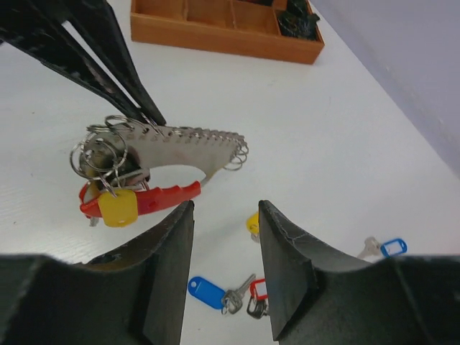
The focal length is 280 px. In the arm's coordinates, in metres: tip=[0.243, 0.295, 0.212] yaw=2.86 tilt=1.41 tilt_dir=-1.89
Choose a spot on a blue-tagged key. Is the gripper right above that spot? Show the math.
Blue-tagged key: at (203, 290)
Where the gripper would land: (182, 273)
Error right in the image ≈ 0.025 m
Error up in the image ≈ -0.018 m
Image right, in the arm's axes = (cos(yaw), sin(yaw)) = (cos(2.86), sin(2.86)) = (-0.961, 0.278)
Image up, in the arm's axes = (-sin(yaw), cos(yaw)) = (-0.278, -0.961)
Move = error right × image right + error up × image up = 0.025 × (-0.961, 0.278) + (-0.018) × (-0.278, -0.961) = (-0.019, 0.024) m
New position = tip + move = (0.243, 0.295) + (-0.019, 0.024) = (0.224, 0.319) m
Length of the move = √((-0.019)² + 0.024²) = 0.031 m
Lined up (within 0.02 m)? 0.031 ≥ 0.02, so no
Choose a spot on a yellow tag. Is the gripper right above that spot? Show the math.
Yellow tag: at (118, 211)
Where the gripper would land: (182, 273)
Error right in the image ≈ -0.058 m
Error up in the image ≈ 0.005 m
Image right, in the arm's axes = (cos(yaw), sin(yaw)) = (cos(2.86), sin(2.86)) = (-0.961, 0.278)
Image up, in the arm's axes = (-sin(yaw), cos(yaw)) = (-0.278, -0.961)
Move = error right × image right + error up × image up = -0.058 × (-0.961, 0.278) + 0.005 × (-0.278, -0.961) = (0.054, -0.021) m
New position = tip + move = (0.243, 0.295) + (0.054, -0.021) = (0.297, 0.274) m
Length of the move = √(0.054² + (-0.021)²) = 0.058 m
Lined up (within 0.02 m)? 0.058 ≥ 0.02, so no
